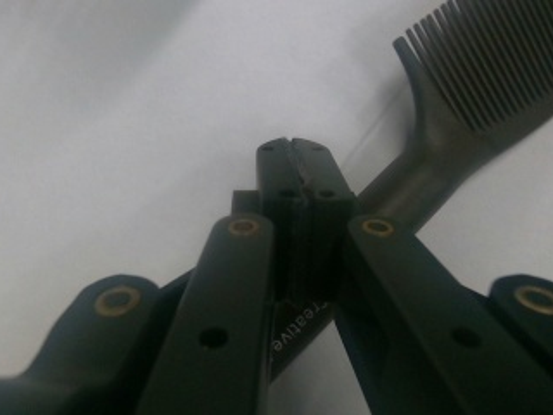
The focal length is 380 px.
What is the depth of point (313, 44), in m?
0.12
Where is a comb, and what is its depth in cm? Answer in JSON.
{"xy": [424, 163], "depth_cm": 9.9}
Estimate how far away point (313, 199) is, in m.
0.08
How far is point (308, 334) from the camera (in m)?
0.10
